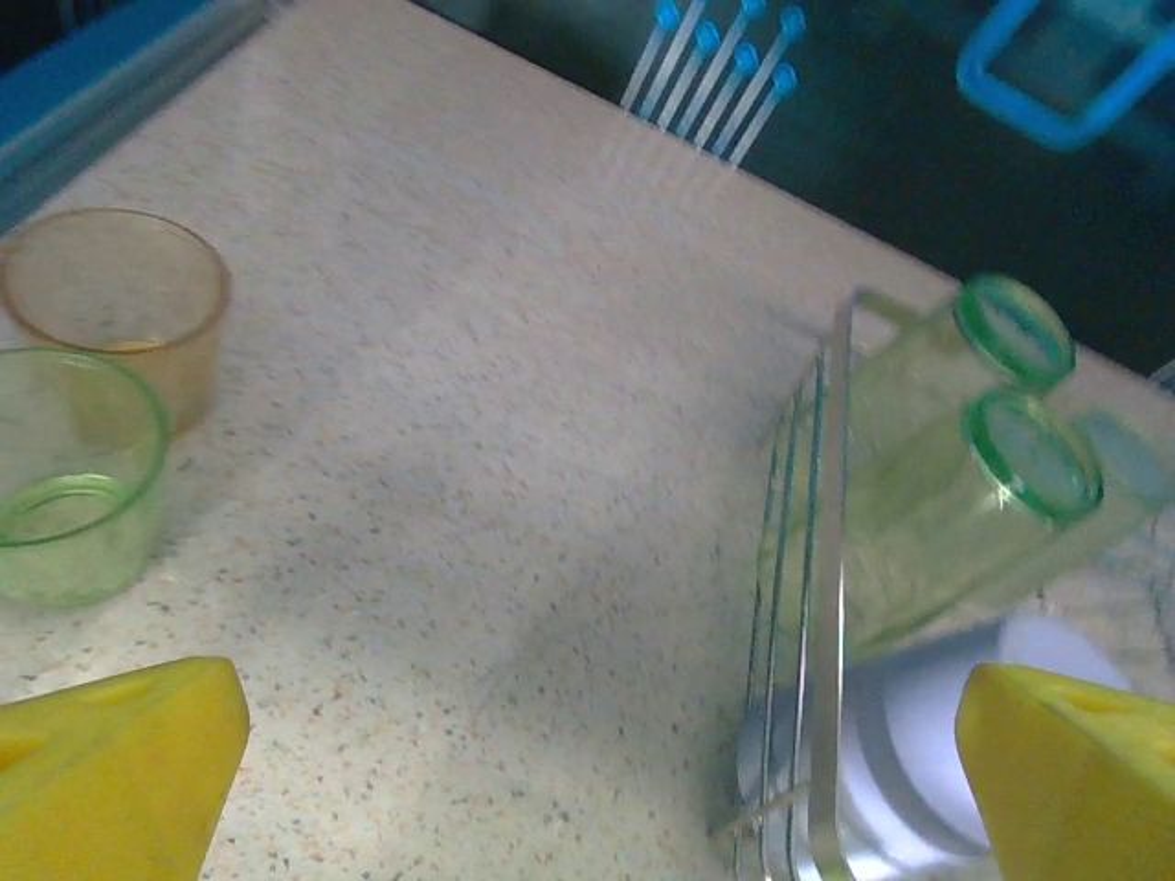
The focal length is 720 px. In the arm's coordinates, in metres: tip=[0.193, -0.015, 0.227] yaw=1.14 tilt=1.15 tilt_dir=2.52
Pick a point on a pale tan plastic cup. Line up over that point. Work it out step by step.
Pale tan plastic cup: pixel (120, 303)
Spot straight below the gripper: (356, 864)
Gap right in the image: about -0.148 m
Gap up in the image: about 0.202 m
Image right, in the arm's axes = (cos(yaw), sin(yaw)) = (cos(1.14), sin(1.14)) = (0.418, 0.909)
Image up, in the arm's axes = (-sin(yaw), cos(yaw)) = (-0.909, 0.418)
Move = gap right * image right + gap up * image up = -0.148 * (0.418, 0.909) + 0.202 * (-0.909, 0.418) = (-0.245, -0.050) m
New position = tip + move = (0.193, -0.015) + (-0.245, -0.050) = (-0.052, -0.065) m
Length of the move = sqrt((-0.245)^2 + (-0.050)^2) = 0.250 m
Lined up before moving (within 0.02 m)? 0.250 >= 0.02, so no
